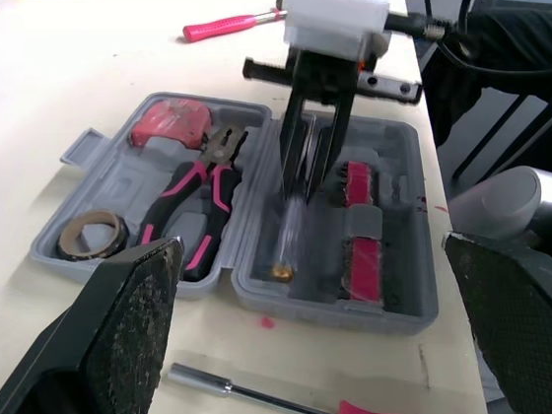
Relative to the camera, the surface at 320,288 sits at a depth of 225 mm.
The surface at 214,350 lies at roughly 206 mm from the camera.
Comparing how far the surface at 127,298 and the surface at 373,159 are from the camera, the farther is the surface at 373,159.
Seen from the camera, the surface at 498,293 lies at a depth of 80 mm.
